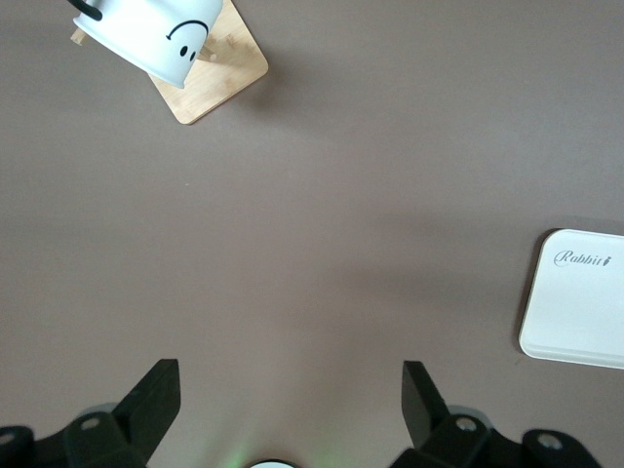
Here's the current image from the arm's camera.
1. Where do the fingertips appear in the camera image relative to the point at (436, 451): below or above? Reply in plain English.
The fingertips appear above the point at (436, 451) in the camera image.
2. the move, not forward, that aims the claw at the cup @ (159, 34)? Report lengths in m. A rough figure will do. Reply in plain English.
It needs 0.11 m to the left and 0.21 m up.
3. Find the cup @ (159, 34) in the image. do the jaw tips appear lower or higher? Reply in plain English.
The jaw tips are lower in the image.
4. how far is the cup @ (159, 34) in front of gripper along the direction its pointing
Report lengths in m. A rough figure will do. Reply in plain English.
0.15 m ahead.
